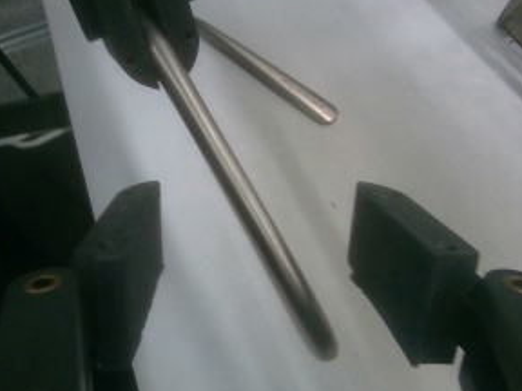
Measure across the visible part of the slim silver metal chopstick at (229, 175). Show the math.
Actual size ≈ 11.1 cm
Edges: (141, 17), (331, 357)
Size in the image = √((331 - 141)² + (357 - 17)²) = 389 px
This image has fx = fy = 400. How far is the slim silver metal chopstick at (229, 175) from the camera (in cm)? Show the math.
Distance from the camera = focal length · actual size / size in the image = 400 · 11.1 / 389 = 11.4 cm
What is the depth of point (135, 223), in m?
0.080
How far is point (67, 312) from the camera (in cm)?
6.0
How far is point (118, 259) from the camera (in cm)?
6.9
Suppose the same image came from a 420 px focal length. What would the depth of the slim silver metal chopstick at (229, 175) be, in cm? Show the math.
Distance from the camera = focal length · actual size / size in the image = 420 · 11.1 / 389 = 12.0 cm
